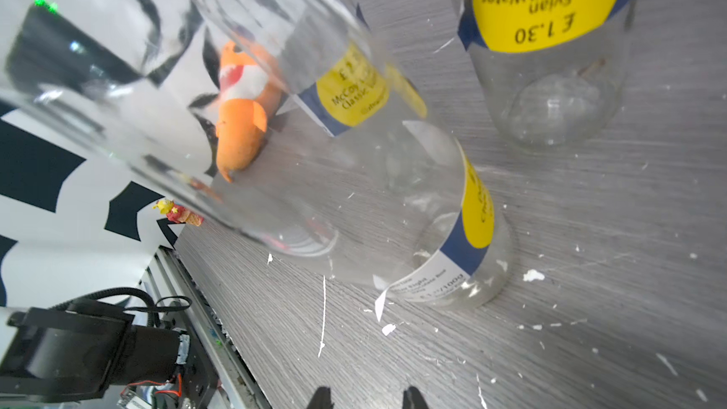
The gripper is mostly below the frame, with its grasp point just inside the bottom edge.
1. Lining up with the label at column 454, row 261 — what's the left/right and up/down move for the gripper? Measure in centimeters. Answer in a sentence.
The lateral and vertical move bringing the gripper in line with the label at column 454, row 261 is 3.4 cm to the right and 2.7 cm up.
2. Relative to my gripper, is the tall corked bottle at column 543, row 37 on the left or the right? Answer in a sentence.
The tall corked bottle at column 543, row 37 lies to the gripper's right.
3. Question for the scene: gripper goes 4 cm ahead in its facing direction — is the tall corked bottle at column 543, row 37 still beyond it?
Yes
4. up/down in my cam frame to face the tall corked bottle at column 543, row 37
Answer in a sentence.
In my own camera frame, to point at the tall corked bottle at column 543, row 37 I have to go up.
